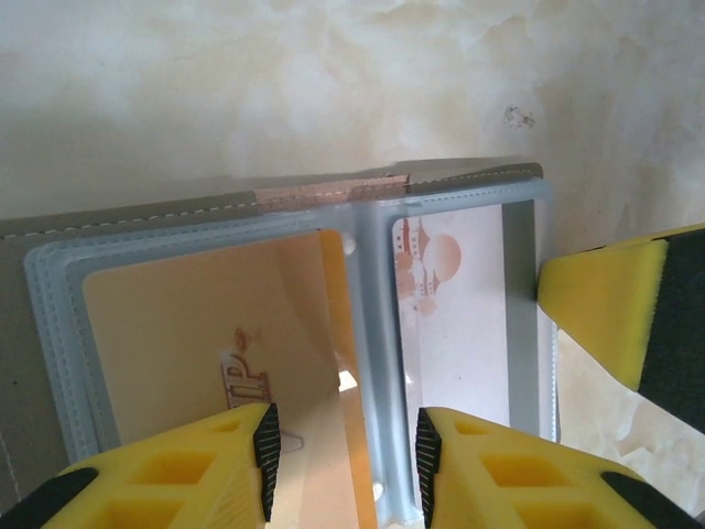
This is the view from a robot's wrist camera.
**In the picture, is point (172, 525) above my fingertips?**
no

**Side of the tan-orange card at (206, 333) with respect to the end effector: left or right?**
left

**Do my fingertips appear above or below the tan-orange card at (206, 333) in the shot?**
below

